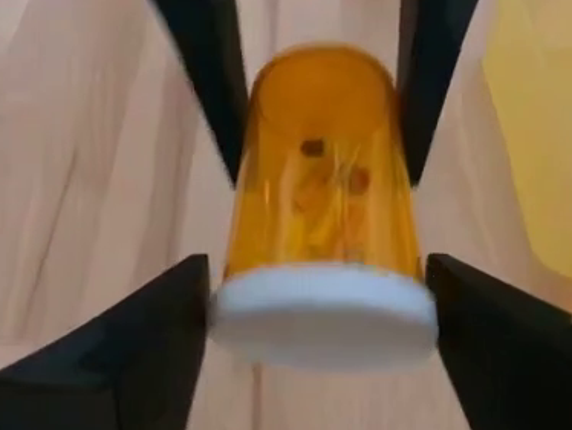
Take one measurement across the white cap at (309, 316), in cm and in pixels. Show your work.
Actual span ~ 4.2 cm
Edges: (213, 316), (435, 316)
Apparent span = 435 - 213 = 222 px
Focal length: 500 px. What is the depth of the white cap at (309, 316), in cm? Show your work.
Distance = focal length * actual span / apparent span = 500 * 4.2 / 222 = 9.5 cm
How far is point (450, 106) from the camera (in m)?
0.316
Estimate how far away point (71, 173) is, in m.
0.292
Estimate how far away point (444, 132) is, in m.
0.306
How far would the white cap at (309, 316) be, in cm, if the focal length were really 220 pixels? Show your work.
Distance = focal length * actual span / apparent span = 220 * 4.2 / 222 = 4.2 cm
